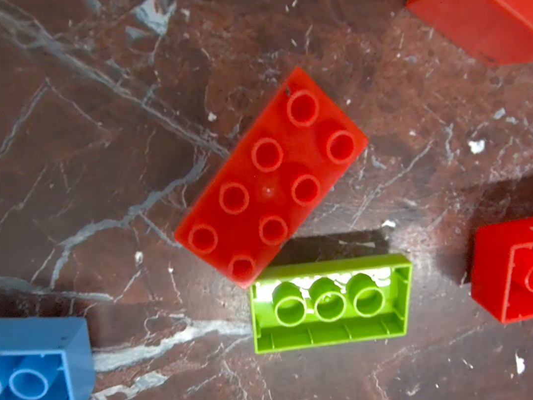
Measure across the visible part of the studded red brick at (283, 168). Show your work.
Real size ≈ 6.2 cm
Endpoints: (210, 264), (334, 103)
Apparent size = √((334 - 210)² + (264 - 103)²) = 203 px
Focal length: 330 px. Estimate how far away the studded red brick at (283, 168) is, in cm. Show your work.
Distance from the camera = focal length × real size / apparent size = 330 × 6.2 / 203 = 10.1 cm
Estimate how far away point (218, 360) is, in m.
0.153
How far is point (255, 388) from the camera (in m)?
0.161
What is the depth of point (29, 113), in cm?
11.1
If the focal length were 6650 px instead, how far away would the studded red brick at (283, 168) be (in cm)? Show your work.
Distance from the camera = focal length × real size / apparent size = 6650 × 6.2 / 203 = 203.1 cm
